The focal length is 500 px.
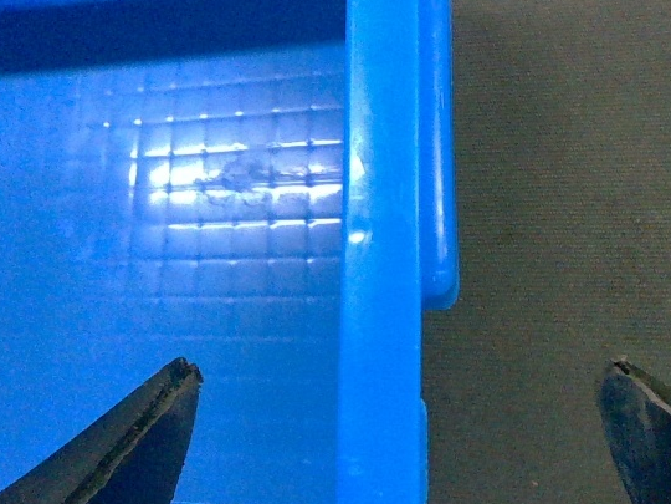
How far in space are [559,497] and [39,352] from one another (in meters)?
0.289

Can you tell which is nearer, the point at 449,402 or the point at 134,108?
the point at 449,402

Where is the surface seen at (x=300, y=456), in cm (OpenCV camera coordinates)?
(-1.8, 10.1, 24.5)

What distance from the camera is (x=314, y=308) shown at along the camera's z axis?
0.845 feet

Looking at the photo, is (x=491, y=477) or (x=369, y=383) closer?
(x=369, y=383)

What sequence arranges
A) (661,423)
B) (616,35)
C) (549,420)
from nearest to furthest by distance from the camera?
1. (661,423)
2. (549,420)
3. (616,35)

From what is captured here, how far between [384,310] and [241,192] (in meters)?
0.208

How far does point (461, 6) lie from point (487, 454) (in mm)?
253

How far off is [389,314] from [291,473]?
0.618 feet

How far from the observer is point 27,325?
0.293m

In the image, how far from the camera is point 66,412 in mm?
276

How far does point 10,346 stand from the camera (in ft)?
0.959

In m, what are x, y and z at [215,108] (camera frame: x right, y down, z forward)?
(-0.070, -0.084, 0.295)

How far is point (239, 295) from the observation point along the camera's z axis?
0.269m

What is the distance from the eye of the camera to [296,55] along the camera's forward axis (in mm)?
291

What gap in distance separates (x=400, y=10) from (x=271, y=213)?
0.187m

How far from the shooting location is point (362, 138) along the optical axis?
0.093 meters

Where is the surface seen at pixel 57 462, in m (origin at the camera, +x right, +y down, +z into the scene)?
(-0.040, 0.030, 0.072)

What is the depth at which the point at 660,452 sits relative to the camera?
0.262 ft

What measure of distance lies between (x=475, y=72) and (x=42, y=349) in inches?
11.61

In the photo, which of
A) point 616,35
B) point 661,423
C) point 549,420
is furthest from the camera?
point 616,35

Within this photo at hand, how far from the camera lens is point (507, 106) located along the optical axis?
0.277m

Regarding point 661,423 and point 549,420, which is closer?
point 661,423
